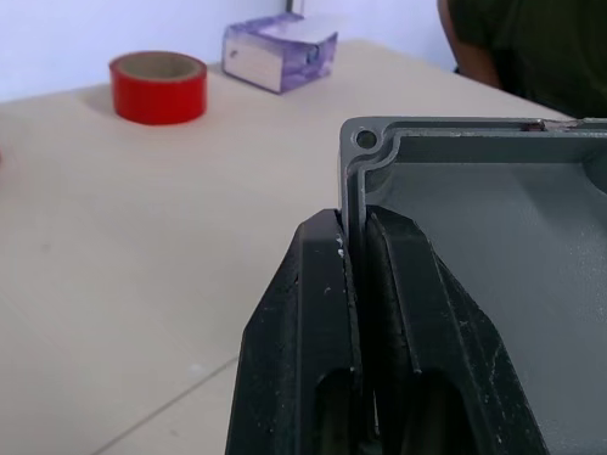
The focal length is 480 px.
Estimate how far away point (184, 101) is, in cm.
48.9
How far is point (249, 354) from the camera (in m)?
0.061
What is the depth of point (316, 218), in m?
0.085
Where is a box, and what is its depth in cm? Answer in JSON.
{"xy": [277, 52], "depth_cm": 56.1}
